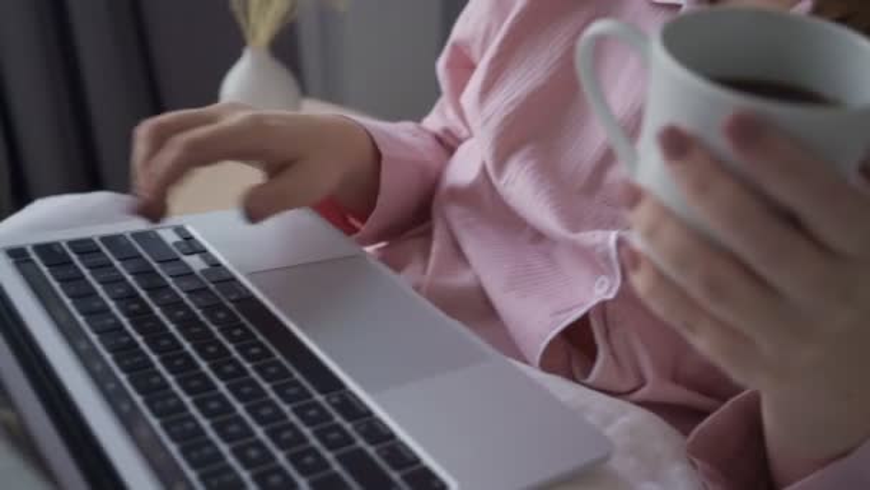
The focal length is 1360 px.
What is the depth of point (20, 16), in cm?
162.9
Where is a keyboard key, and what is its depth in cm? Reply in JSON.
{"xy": [291, 347], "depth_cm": 75.2}
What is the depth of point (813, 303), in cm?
57.5
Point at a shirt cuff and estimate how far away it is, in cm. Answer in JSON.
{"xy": [398, 181], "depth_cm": 98.6}
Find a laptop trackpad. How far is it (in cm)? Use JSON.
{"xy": [369, 323], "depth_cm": 79.0}
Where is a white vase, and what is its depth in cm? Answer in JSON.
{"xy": [261, 82], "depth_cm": 140.9}
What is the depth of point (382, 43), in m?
1.725
